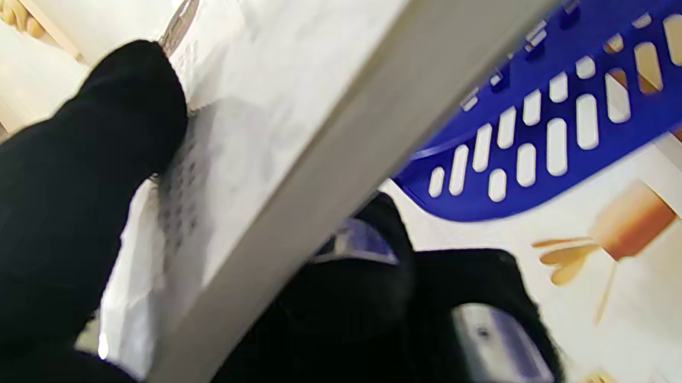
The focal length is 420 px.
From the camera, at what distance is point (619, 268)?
0.577m

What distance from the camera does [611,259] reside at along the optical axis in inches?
22.69

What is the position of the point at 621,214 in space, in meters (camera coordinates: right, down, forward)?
(0.344, 0.028, 0.576)

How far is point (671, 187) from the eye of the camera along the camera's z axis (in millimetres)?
577

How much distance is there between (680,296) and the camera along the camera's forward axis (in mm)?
580

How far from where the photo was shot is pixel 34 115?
2.189 ft

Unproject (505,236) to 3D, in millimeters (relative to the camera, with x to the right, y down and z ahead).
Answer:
(210, 57, 581)

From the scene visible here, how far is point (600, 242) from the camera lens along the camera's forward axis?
576 mm

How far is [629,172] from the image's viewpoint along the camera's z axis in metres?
0.579

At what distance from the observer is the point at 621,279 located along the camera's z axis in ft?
1.892

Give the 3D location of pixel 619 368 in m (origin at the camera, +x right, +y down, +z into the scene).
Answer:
(0.342, 0.221, 0.579)

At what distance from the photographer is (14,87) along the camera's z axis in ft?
2.211
